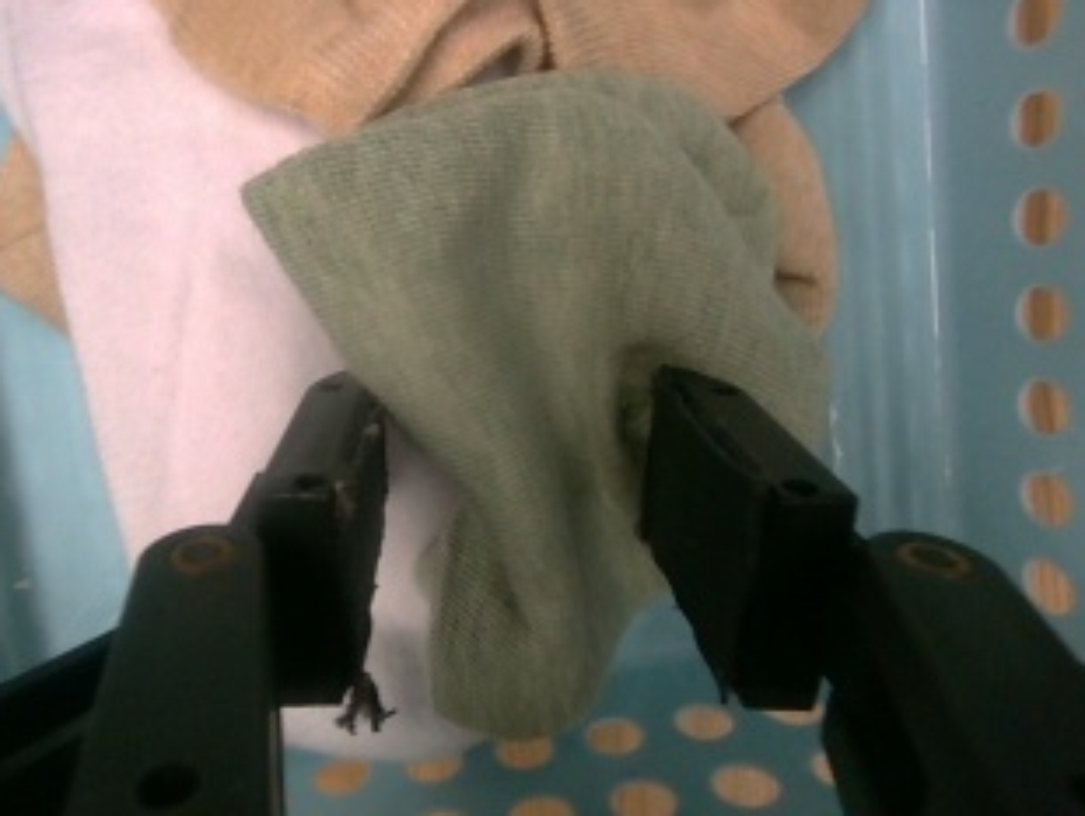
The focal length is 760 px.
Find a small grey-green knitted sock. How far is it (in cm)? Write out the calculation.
Location: (523, 239)
Opposite edges: (468, 93), (657, 591)
Size in pixels = sqrt((657 - 468)**2 + (591 - 93)**2) = 533 px
Real size ~ 6.7 cm
Depth = focal length * real size / size in pixels = 760 * 6.7 / 533 = 9.6 cm
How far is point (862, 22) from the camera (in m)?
0.132
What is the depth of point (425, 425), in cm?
8.8
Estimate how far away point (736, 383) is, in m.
0.086
